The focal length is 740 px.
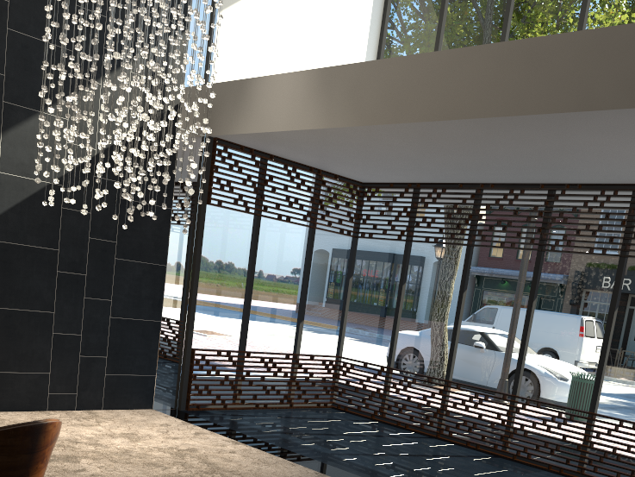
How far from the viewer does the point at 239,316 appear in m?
8.34

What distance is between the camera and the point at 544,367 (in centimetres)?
736

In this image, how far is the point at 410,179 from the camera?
8704mm

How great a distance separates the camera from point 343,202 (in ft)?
30.5

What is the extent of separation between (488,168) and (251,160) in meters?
2.49

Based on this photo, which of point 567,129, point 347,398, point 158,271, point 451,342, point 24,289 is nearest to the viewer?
point 567,129

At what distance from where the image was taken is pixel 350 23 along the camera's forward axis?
9.32 metres

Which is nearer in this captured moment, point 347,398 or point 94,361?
point 94,361

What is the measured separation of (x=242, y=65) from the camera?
27.2ft

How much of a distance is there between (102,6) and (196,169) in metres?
1.59

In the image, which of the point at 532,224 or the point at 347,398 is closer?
the point at 532,224

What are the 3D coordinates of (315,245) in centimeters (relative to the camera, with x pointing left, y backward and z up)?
(2, -909, -9)

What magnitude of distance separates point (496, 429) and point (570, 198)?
2433mm

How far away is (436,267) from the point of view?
8.54 metres

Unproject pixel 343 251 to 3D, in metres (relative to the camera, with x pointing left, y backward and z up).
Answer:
(-0.32, -9.42, -0.17)

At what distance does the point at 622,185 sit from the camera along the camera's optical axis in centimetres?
712

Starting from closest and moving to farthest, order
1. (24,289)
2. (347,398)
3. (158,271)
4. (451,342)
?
(24,289)
(158,271)
(451,342)
(347,398)

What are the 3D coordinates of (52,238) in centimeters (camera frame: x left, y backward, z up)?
(235, -688, -2)

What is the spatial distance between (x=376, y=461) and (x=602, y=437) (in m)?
2.21

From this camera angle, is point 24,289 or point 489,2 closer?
point 24,289

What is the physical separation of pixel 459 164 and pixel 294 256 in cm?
238

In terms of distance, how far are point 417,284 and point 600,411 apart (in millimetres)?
2650

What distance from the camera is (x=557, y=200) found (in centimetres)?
752
